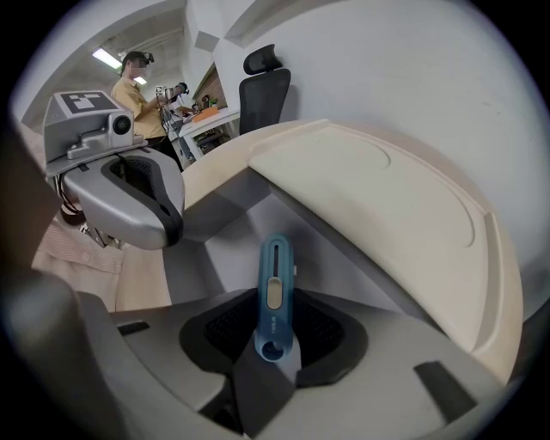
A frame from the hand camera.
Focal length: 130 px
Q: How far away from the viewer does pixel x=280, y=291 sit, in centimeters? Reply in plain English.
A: Estimated at 9.8 centimetres.
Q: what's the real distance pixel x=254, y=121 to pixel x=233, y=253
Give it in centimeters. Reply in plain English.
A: approx 99.3 centimetres
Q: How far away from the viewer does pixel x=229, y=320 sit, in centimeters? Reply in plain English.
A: Looks like 6.6 centimetres.
